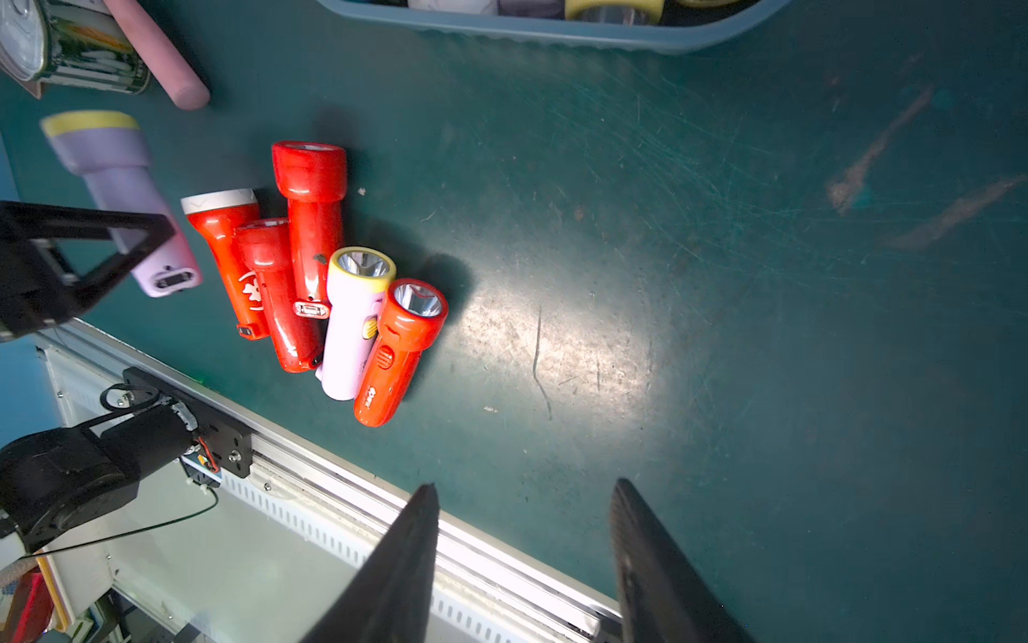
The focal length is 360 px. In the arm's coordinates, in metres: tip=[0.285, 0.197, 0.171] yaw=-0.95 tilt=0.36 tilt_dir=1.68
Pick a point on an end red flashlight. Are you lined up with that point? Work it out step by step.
End red flashlight: at (262, 237)
Going straight down, the gripper lands at: (597, 320)
Gap right in the picture ≈ -0.241 m
Gap up in the picture ≈ 0.048 m
Picture right, in the arm's axes = (cos(yaw), sin(yaw)) = (cos(-0.95), sin(-0.95)) = (0.582, -0.813)
Picture up, in the arm's axes = (-sin(yaw), cos(yaw)) = (0.813, 0.582)
Move = gap right × picture right + gap up × picture up = -0.241 × (0.582, -0.813) + 0.048 × (0.813, 0.582) = (-0.101, 0.224) m
Goal = tip + move = (0.285, 0.197) + (-0.101, 0.224) = (0.184, 0.421) m
Distance to move = √((-0.101)² + 0.224²) = 0.246 m
Lined up (within 0.02 m)? 0.246 ≥ 0.02, so no
